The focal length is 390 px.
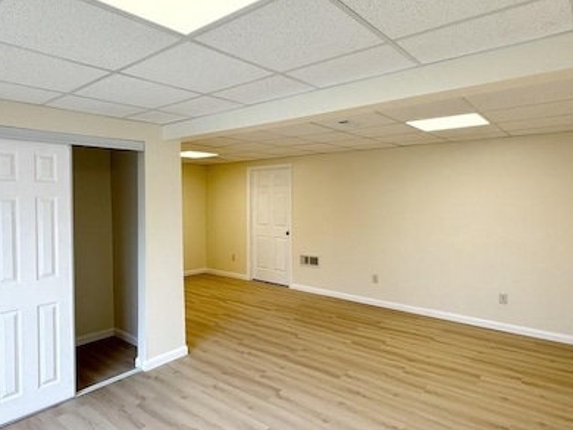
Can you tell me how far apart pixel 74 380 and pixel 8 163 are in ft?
5.82

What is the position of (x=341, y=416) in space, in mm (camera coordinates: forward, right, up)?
(2858, 388, -1465)

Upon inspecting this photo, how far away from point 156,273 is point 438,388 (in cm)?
266

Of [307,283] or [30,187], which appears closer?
[30,187]

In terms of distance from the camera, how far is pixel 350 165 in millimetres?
5924

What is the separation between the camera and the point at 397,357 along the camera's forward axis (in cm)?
391

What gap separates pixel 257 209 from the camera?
725 cm

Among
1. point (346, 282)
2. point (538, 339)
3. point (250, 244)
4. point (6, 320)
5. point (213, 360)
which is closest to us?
point (6, 320)

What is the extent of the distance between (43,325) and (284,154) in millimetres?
4185

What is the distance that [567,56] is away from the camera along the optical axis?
68.9 inches

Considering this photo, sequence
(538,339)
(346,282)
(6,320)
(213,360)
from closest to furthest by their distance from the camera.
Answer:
(6,320) < (213,360) < (538,339) < (346,282)

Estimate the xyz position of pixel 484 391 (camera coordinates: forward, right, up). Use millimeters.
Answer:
(3273, 1594, -1436)

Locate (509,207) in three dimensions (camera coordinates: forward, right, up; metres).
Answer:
(4.65, 2.56, 0.09)

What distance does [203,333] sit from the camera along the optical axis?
14.8 feet

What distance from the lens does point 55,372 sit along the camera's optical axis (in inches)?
115

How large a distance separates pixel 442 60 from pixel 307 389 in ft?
8.61

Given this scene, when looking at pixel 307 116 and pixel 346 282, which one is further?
pixel 346 282

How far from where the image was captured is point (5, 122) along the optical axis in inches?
101

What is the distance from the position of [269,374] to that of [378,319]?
211cm

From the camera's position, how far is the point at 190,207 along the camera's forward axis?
774 centimetres

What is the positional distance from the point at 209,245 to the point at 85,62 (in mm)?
6377

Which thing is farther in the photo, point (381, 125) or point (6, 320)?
point (381, 125)

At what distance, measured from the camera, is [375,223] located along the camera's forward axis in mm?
5726
